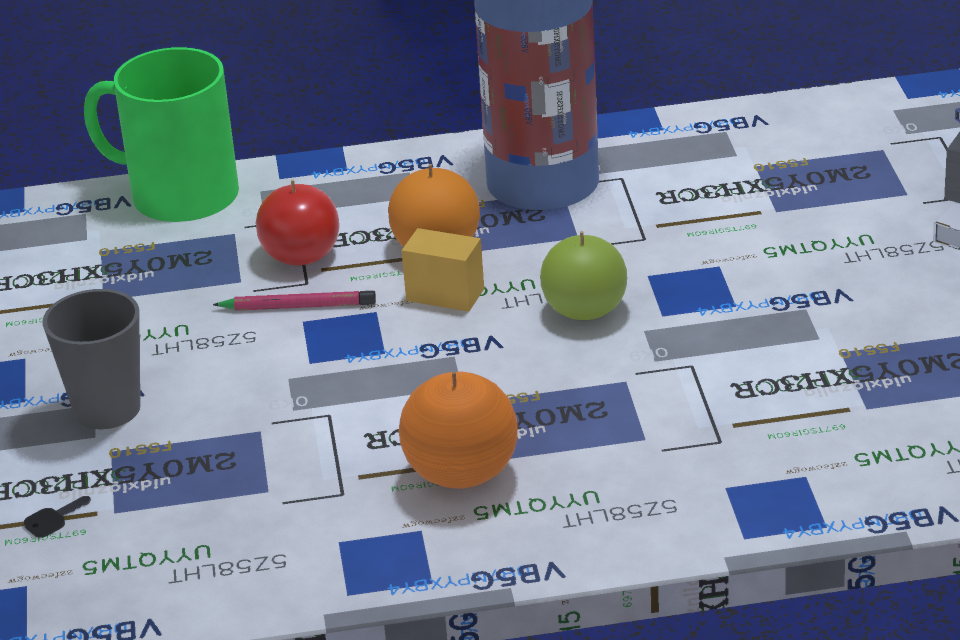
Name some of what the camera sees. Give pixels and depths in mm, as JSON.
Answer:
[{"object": "mug", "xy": [171, 133], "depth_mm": 1959}, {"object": "pen", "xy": [299, 300], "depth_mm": 1891}]

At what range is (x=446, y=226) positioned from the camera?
6.246 feet

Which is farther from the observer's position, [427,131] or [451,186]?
[427,131]

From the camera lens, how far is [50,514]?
5.611ft

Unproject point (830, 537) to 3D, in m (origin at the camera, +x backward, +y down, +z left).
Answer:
(-1.649, 0.138, -0.223)

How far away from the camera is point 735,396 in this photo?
1778 millimetres

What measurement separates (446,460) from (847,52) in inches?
82.24

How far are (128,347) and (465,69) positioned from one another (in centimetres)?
195.1

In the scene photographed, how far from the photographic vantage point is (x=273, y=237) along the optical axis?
1913 mm

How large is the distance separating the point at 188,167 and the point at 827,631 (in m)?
0.991

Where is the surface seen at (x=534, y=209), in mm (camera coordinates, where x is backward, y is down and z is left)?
(-1987, -85, -42)

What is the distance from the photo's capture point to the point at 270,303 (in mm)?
1892

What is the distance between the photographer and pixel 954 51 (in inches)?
142.51

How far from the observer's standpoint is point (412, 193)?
1.908 m

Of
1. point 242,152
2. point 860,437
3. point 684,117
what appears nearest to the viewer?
point 860,437

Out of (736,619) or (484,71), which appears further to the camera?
(736,619)

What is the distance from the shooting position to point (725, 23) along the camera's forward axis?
372.5 cm

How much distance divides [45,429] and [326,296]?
9.13 inches
